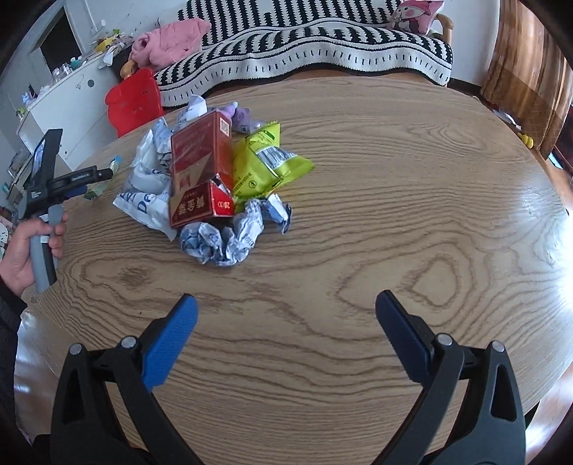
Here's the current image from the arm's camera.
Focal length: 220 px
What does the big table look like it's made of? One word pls Wood
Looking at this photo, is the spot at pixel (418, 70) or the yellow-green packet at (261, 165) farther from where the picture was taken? The spot at pixel (418, 70)
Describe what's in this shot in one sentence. Two dark gripper fingers with blue inner pads are over a wood-grain table with a pile of crinkled packets and a reddish-brown box on it, while a hand holds a black device at the left and a seat with a black-and-white patterned cover sits behind.
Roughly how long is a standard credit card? A standard credit card is about 8.6 cm long.
